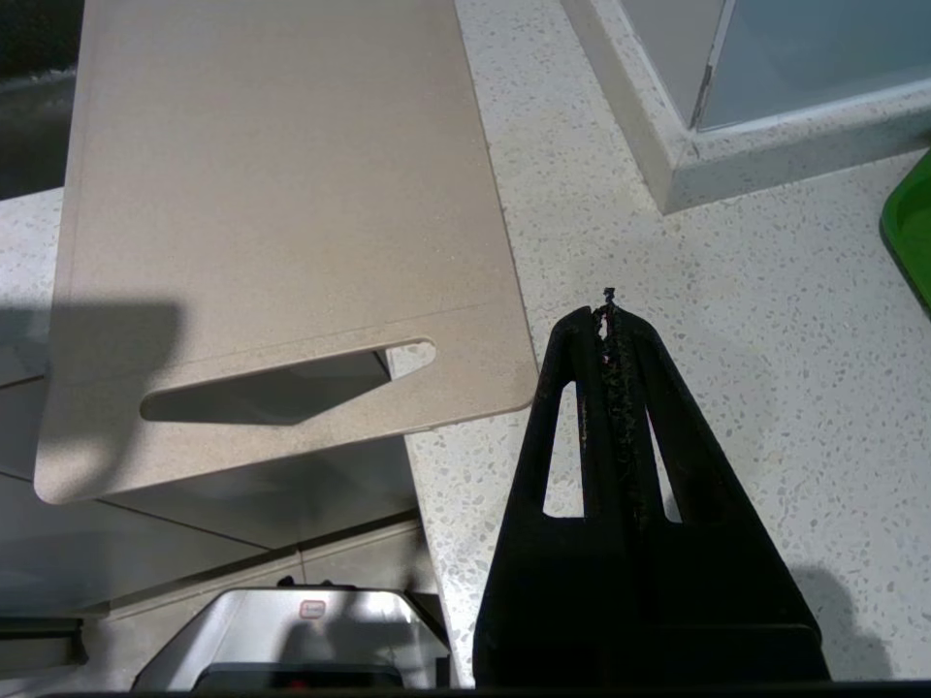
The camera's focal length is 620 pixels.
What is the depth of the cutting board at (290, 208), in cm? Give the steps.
Real span ≈ 24.5 cm
Opposite edges: (58, 256), (490, 167)
Span in pixels = sqrt((490 - 58)^2 + (256 - 167)^2) = 441 px
Distance = focal length * real span / span in pixels = 620 * 24.5 / 441 = 34.4 cm
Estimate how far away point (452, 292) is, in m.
0.33
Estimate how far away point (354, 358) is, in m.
0.32
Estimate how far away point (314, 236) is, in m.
0.35
